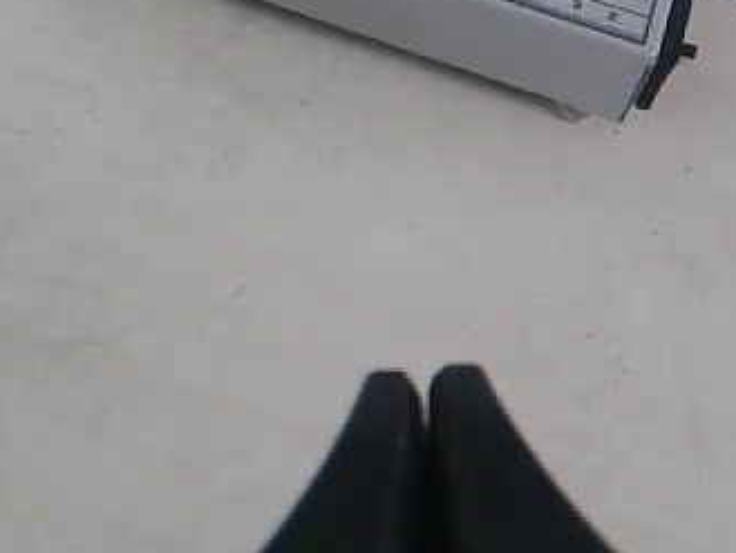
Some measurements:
Q1. Distance of the spot at pixel (x=121, y=229) from the lens? A rough figure will do.
A1. Its depth is about 29 centimetres.

Q2. Depth estimate for the spot at pixel (x=50, y=540), please. A rough figure will do.
A2. About 26 centimetres from the camera.

Q3. Can you estimate how far the spot at pixel (x=121, y=229) is from the spot at pixel (x=77, y=533)? A rough figure will do.
A3. Estimated: 8 centimetres.

Q4. In this picture, how far from the camera is the spot at pixel (x=325, y=401)? A rough figure will do.
A4. Its depth is about 28 centimetres.

